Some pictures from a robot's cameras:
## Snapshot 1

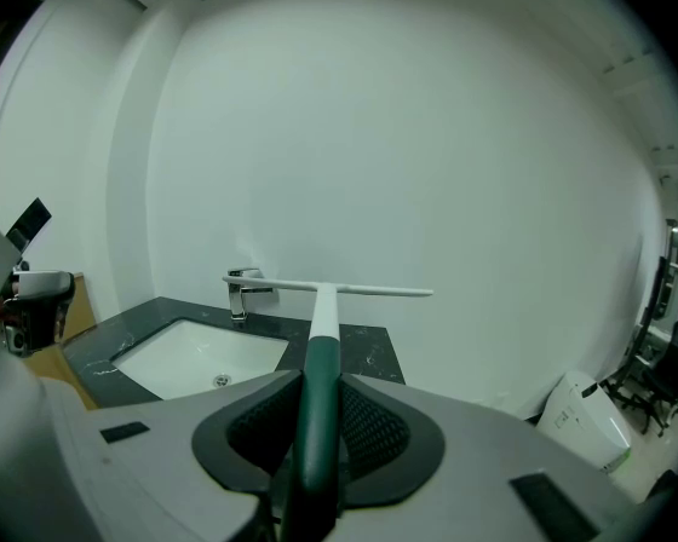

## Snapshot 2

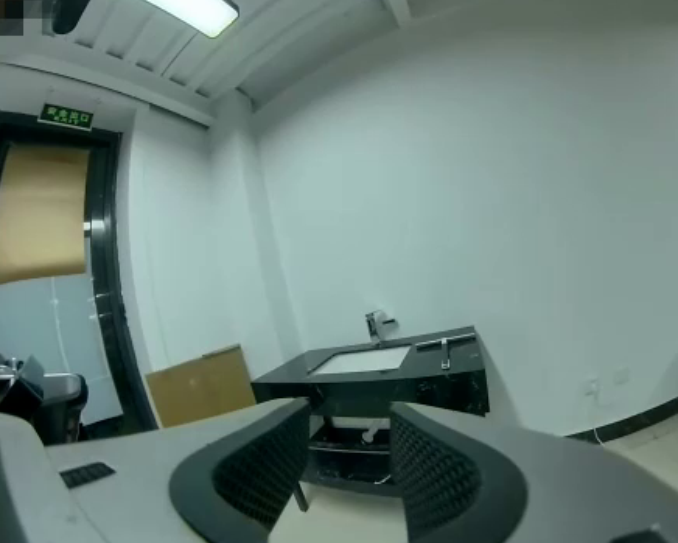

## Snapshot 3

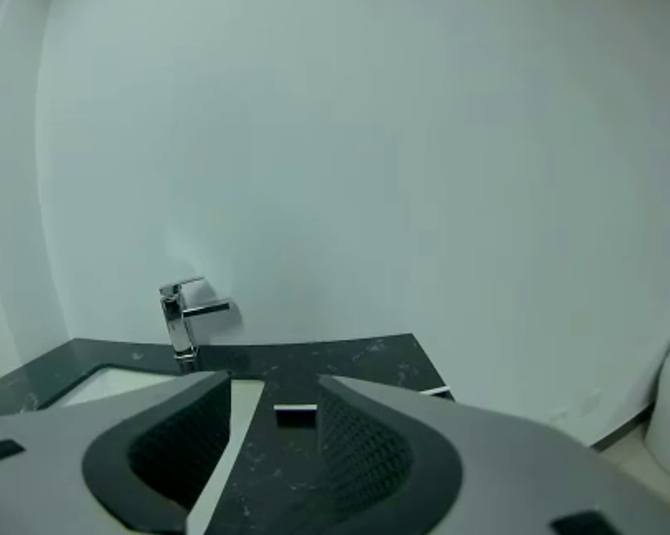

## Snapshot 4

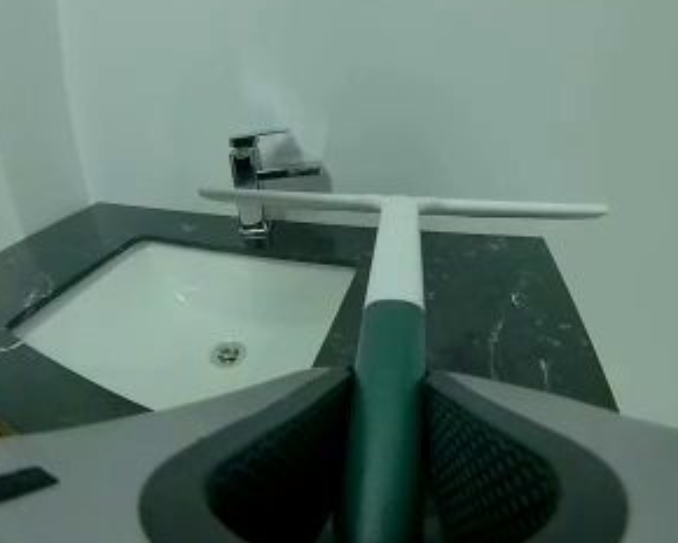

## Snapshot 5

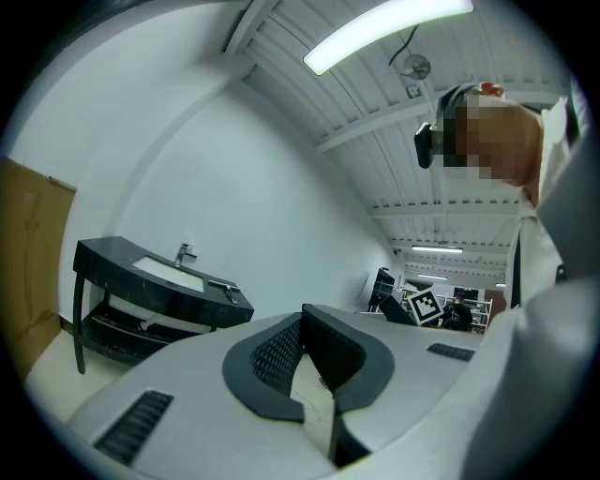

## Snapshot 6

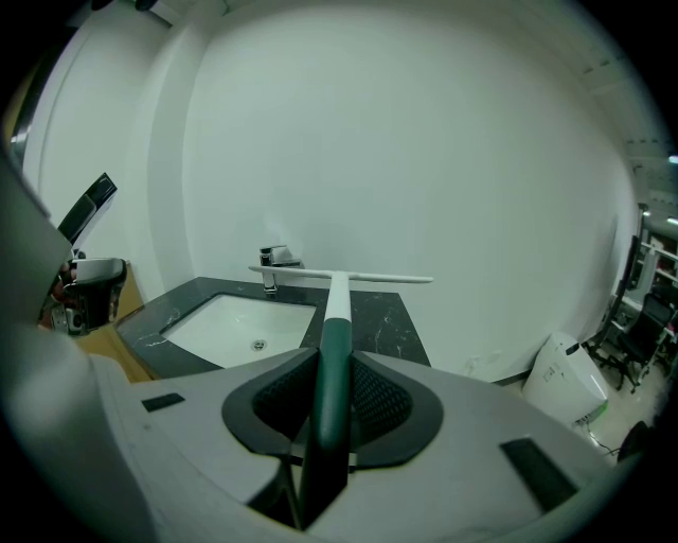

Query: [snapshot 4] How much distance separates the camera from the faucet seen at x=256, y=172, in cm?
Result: 56.1 centimetres
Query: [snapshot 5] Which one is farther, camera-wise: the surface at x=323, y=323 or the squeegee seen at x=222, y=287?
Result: the squeegee seen at x=222, y=287
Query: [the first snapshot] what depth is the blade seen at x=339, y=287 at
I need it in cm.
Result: 18.5 centimetres
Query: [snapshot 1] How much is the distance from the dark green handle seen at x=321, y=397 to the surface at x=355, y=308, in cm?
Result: 49.4 centimetres
